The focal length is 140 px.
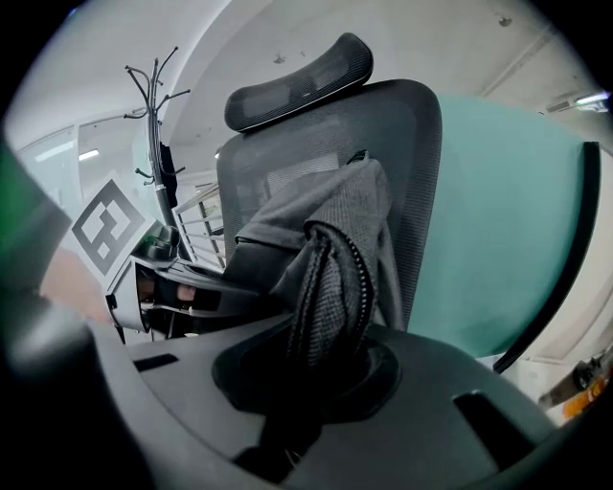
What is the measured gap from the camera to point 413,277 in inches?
7.06

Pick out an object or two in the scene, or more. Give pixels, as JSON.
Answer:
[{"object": "coat rack", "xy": [153, 105]}]

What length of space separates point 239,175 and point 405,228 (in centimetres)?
37.1

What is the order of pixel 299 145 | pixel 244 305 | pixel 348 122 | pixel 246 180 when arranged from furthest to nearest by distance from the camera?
pixel 246 180 → pixel 299 145 → pixel 348 122 → pixel 244 305

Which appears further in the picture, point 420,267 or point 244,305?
point 420,267

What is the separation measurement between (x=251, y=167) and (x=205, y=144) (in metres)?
4.797

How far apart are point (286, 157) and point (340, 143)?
0.110 m

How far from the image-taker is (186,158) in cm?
292.9

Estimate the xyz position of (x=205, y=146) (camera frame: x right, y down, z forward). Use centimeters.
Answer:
(-302.0, -277.7, 315.1)

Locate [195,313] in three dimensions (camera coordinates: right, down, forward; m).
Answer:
(-0.095, 0.058, 0.094)

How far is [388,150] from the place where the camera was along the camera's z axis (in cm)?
17.6

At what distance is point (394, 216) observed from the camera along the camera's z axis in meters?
0.186

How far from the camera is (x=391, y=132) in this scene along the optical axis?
0.551 ft

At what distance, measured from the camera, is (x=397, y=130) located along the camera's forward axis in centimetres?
16.2

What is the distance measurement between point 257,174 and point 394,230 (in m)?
0.299

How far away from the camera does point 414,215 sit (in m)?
0.172

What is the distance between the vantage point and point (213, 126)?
2762mm

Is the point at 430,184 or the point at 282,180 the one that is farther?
the point at 282,180
